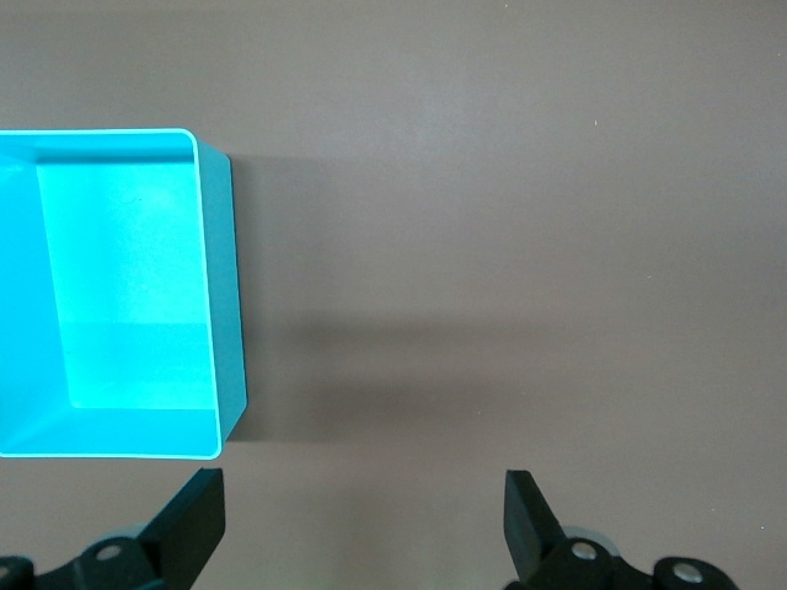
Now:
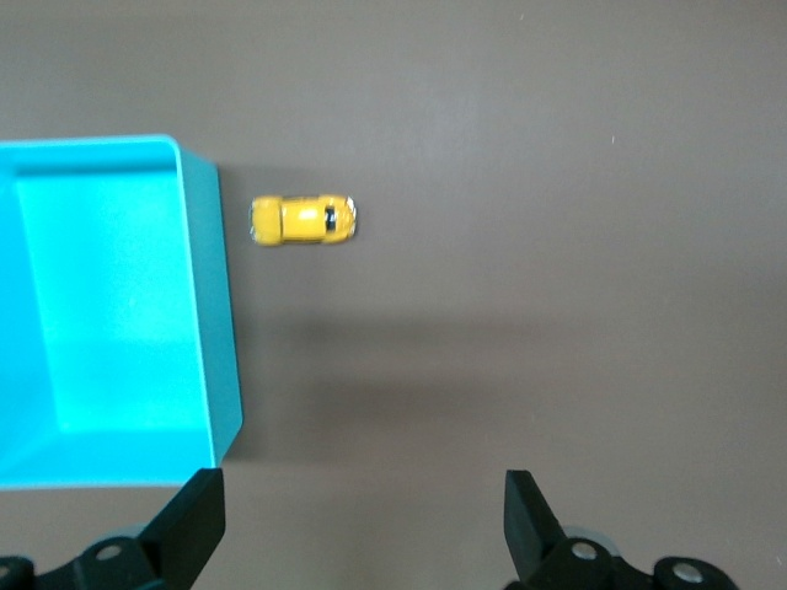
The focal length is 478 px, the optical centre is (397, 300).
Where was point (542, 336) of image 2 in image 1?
[538, 327]
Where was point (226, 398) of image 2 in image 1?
[233, 379]
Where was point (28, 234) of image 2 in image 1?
[48, 219]
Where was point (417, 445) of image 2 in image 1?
[415, 431]
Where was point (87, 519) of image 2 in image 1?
[97, 494]
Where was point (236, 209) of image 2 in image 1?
[246, 199]
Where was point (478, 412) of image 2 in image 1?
[475, 400]
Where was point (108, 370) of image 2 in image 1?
[121, 351]
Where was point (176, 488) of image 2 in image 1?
[182, 467]
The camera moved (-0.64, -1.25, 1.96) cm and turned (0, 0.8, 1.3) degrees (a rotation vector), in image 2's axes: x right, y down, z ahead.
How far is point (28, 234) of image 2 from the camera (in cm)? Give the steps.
Same point in image 1: (48, 219)
Lens distortion: small
Corrected for the turn = (48, 219) rotated by (0, -0.8, -1.3) degrees = (36, 226)
Parallax in x = 36 - 28 = 8 px, too small to triangulate
Estimated depth ≈ 52.0 cm
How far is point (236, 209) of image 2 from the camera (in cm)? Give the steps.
Same point in image 1: (246, 199)
Lens distortion: small
Corrected for the turn = (246, 199) rotated by (0, -0.8, -1.3) degrees = (236, 202)
Parallax in y = 202 - 209 = -7 px, too small to triangulate
Estimated depth ≈ 51.0 cm
